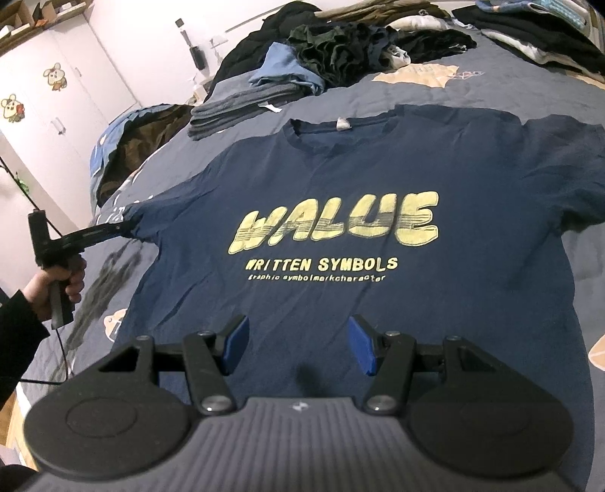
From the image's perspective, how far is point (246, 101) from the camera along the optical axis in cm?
63.4

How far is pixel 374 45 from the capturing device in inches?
21.77

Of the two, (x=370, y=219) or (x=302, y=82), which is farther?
(x=302, y=82)

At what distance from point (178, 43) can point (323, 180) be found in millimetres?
2008

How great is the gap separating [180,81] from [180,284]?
6.844 ft

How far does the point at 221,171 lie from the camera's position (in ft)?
1.44

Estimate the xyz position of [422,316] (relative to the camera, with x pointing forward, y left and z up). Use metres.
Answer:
(0.186, -0.089, -0.046)

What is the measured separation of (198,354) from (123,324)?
1.005ft

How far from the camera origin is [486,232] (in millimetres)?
201

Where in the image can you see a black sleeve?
(19, 326)

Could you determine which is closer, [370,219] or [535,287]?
[535,287]

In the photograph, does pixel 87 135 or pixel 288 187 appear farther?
pixel 87 135

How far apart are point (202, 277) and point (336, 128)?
30.1cm

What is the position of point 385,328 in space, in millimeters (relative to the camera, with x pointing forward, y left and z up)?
(193, -62, -55)

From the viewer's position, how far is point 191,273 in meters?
0.31

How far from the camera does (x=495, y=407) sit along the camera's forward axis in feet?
0.15

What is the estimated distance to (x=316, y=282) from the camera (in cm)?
24.4

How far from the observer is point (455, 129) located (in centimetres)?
29.9
